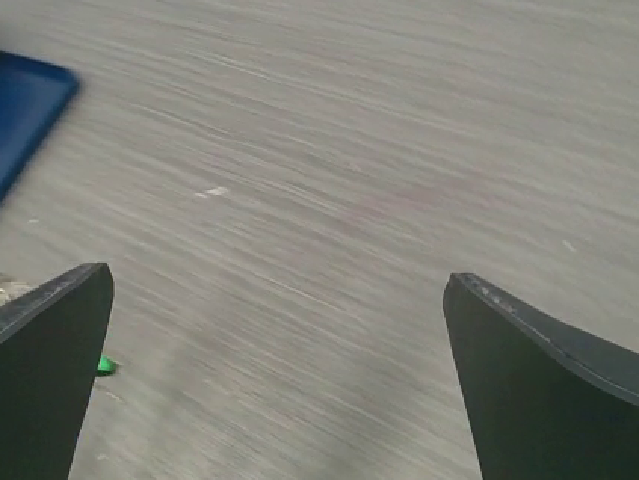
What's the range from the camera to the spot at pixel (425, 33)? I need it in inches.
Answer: 18.9 inches
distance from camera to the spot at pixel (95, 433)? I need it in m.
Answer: 0.388 metres
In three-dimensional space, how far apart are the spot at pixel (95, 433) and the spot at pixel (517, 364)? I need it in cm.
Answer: 35.2 centimetres
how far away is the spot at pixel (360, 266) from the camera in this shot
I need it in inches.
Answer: 15.9 inches
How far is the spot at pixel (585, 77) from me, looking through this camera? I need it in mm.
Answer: 432 millimetres
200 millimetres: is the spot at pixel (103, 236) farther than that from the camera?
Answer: yes
